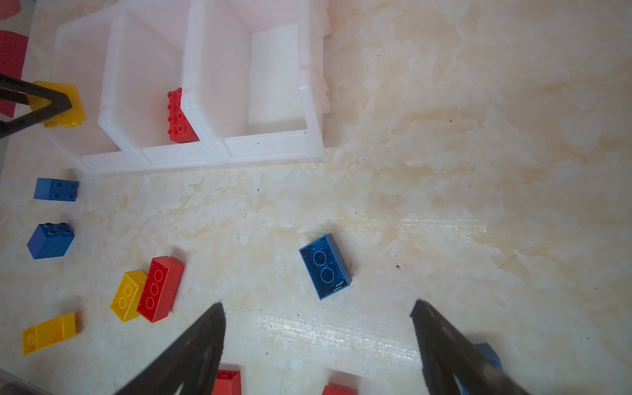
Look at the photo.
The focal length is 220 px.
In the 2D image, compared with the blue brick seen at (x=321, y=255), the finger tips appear lower.
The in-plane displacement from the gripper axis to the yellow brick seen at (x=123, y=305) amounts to 9.7 inches to the left and 6.5 inches down.
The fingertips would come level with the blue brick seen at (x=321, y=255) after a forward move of 4.1 inches.
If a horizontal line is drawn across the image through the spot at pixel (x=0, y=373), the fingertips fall above it.
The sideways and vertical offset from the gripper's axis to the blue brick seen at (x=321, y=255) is 0.2 inches to the right and 2.5 inches down.
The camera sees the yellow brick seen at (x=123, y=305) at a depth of 11.1 inches.
